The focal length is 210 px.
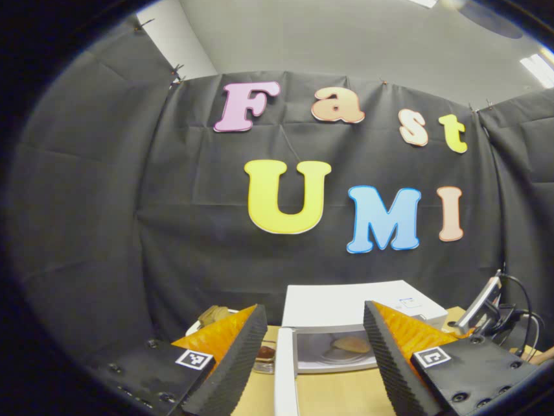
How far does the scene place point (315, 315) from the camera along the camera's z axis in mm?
430

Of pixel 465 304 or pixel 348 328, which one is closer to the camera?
pixel 348 328

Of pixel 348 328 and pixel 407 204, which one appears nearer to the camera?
pixel 348 328

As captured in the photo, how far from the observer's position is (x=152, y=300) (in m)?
0.73

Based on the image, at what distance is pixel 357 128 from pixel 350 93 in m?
0.27

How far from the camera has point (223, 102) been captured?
0.91 m

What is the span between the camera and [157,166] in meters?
0.80

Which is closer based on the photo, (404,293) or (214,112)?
(404,293)

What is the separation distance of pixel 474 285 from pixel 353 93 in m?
1.40

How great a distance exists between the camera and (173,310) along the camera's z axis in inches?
29.09

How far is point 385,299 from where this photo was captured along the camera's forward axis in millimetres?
470

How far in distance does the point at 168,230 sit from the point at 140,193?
231 mm

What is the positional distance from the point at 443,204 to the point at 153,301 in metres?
1.48

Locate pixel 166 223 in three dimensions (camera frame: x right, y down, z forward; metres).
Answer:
(-0.454, 0.067, 0.760)

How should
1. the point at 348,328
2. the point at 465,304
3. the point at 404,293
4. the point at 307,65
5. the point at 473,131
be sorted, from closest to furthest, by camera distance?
the point at 348,328 < the point at 404,293 < the point at 465,304 < the point at 473,131 < the point at 307,65

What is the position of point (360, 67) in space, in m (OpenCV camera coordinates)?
(0.897, -1.966, 1.807)

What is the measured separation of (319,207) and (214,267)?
0.50 metres

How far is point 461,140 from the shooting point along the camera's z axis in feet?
2.70

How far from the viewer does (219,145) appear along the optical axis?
0.85m

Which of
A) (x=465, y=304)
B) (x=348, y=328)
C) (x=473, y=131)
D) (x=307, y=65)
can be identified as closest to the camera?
(x=348, y=328)

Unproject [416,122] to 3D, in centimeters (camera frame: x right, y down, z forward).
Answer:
(73.5, -55.0, 85.4)

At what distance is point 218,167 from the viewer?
0.83 meters

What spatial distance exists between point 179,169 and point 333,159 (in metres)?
0.67
